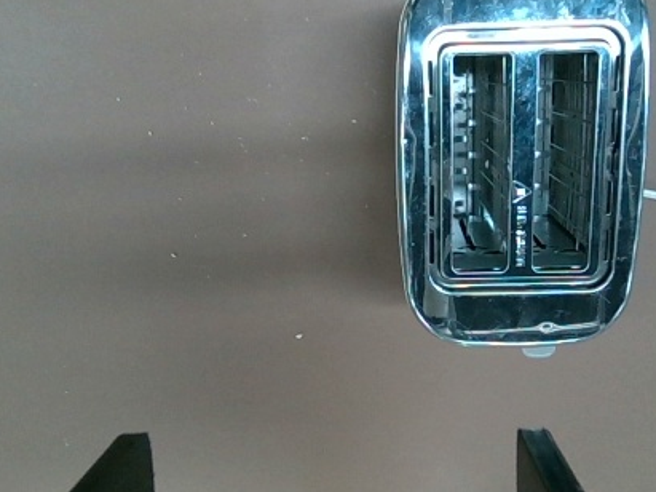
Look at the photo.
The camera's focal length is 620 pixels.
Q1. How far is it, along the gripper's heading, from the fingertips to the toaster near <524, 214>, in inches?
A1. 9.4 inches

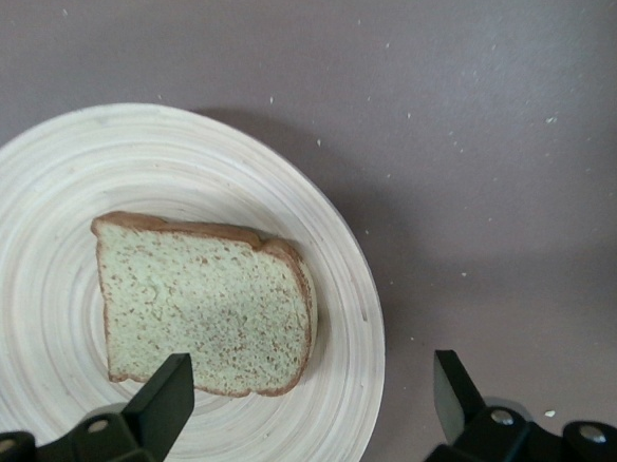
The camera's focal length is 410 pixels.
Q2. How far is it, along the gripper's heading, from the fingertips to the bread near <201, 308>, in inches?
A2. 3.6 inches

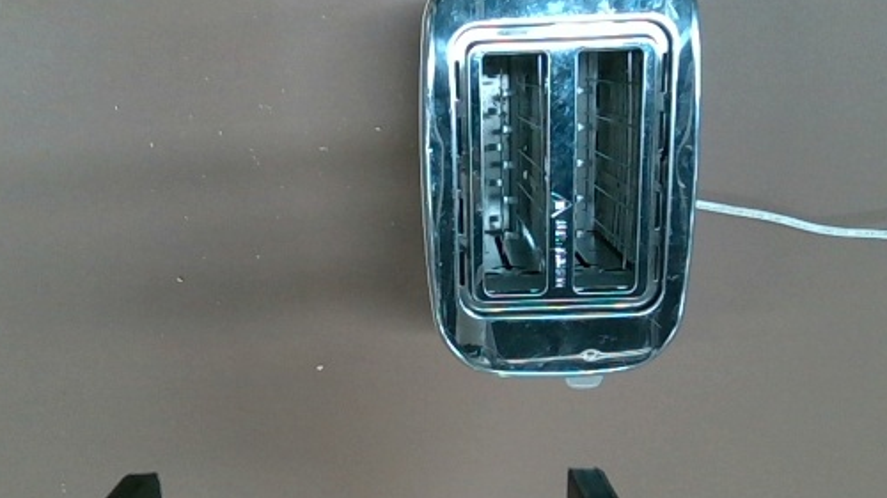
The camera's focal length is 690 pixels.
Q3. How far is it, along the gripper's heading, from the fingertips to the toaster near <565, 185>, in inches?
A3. 9.2 inches

